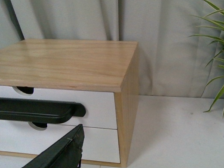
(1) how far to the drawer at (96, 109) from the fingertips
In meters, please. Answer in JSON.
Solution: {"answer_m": 0.208}
